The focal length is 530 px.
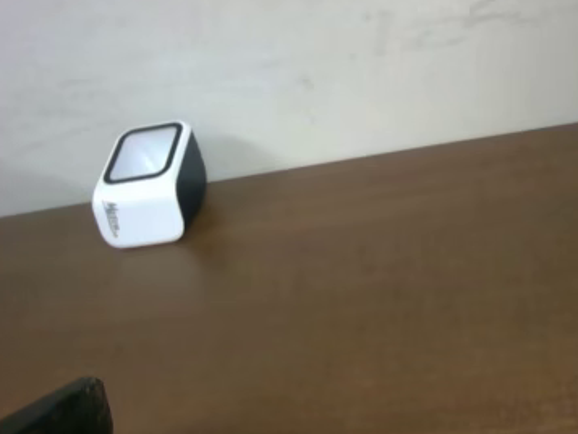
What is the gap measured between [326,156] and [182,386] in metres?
0.342

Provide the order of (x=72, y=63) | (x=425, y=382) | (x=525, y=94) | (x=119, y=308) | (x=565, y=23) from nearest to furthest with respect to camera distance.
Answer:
1. (x=425, y=382)
2. (x=119, y=308)
3. (x=565, y=23)
4. (x=525, y=94)
5. (x=72, y=63)

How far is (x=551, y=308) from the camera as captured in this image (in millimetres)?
331

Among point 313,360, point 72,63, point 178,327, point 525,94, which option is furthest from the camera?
point 72,63

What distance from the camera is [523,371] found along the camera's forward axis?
29.4 centimetres

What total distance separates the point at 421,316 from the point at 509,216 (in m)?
0.144

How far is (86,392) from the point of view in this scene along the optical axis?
9.3 centimetres

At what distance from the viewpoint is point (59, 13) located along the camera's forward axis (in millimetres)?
592

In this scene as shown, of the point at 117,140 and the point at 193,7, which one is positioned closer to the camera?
the point at 193,7

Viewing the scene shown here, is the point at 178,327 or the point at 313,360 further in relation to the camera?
the point at 178,327

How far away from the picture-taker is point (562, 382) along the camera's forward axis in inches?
11.03

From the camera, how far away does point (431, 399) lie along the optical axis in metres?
0.298

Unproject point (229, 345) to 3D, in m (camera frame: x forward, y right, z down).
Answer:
(0.388, -0.041, 0.093)

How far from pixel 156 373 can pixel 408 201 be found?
0.271 metres

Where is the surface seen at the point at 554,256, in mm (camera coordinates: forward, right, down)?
(374, 201, 30)

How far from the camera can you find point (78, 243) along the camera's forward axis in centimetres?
60.3

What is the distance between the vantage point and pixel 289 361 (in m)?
0.356

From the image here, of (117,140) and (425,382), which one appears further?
(117,140)

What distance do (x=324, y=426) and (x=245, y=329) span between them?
11.6 centimetres

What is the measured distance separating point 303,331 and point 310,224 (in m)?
0.154

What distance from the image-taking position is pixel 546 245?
0.388 meters

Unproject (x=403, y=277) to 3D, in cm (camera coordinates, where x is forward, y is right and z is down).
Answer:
(40.1, 9.0, 4.7)

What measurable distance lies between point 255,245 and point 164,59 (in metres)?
0.244
